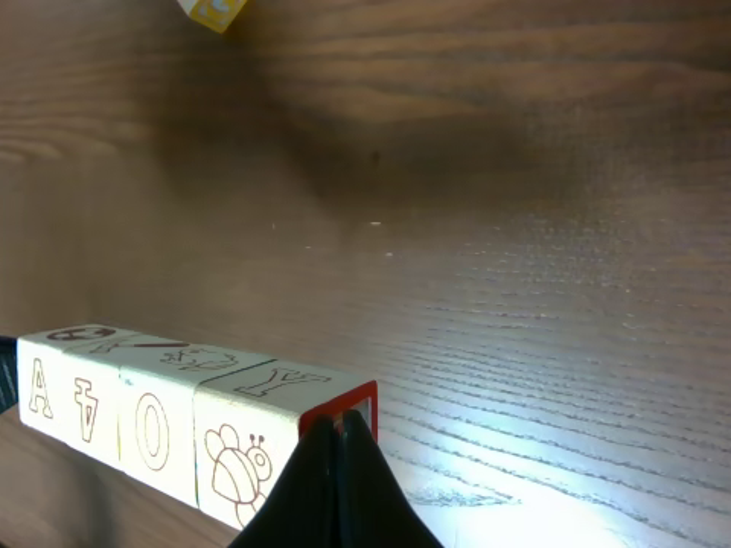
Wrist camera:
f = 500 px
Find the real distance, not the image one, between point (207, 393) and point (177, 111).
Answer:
roughly 27.1 cm
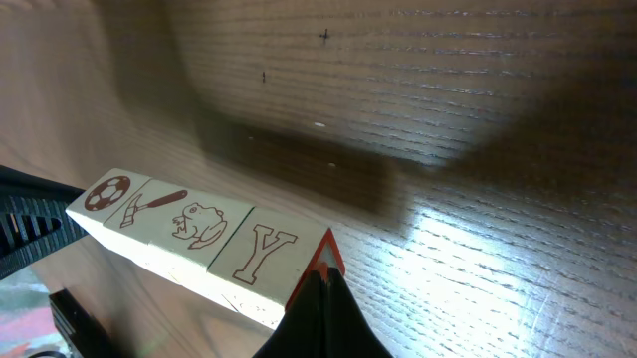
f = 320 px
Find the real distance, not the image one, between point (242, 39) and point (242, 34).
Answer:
roughly 0.2 cm
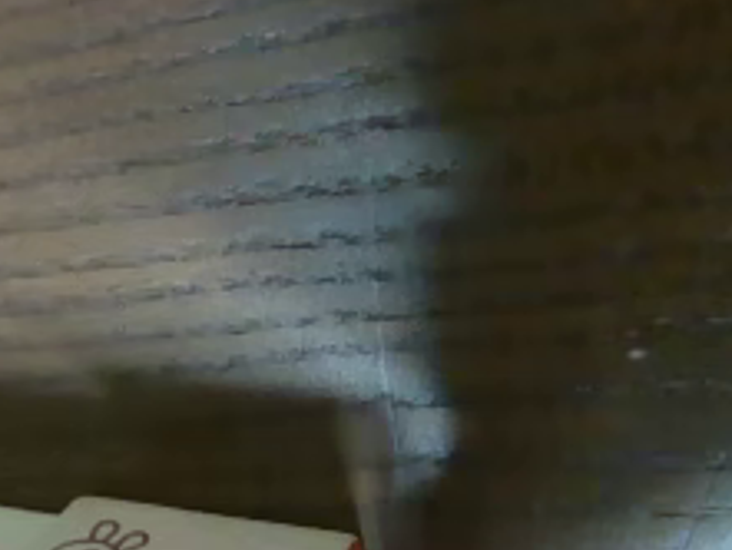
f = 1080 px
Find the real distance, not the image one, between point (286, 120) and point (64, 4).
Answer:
roughly 1.9 cm
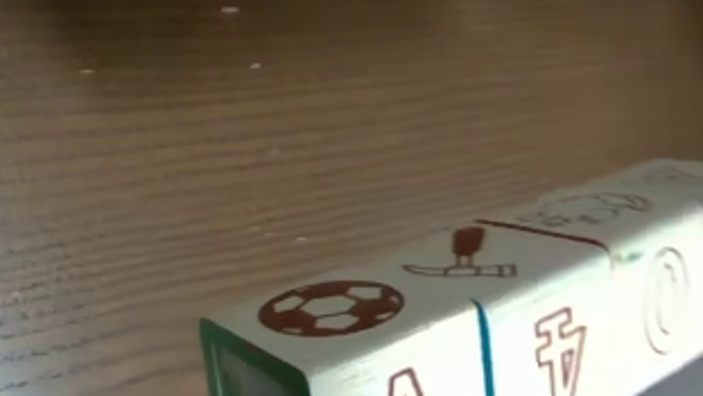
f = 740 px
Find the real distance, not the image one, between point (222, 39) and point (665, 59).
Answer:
roughly 24.2 cm
